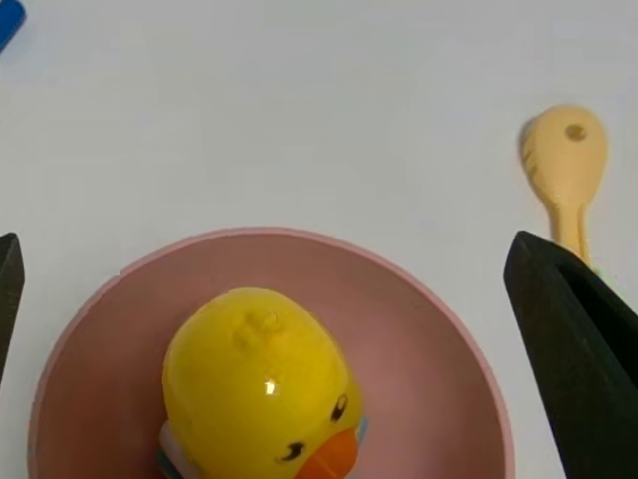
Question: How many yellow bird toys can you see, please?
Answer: There is one yellow bird toy.

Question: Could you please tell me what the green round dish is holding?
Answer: The round dish is actually pink, and it is holding a yellow bird toy.

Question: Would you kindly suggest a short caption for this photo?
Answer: A toy bird resting in a bowl

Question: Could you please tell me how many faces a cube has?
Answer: Six faces

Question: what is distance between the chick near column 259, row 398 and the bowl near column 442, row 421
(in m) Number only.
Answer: 0.099

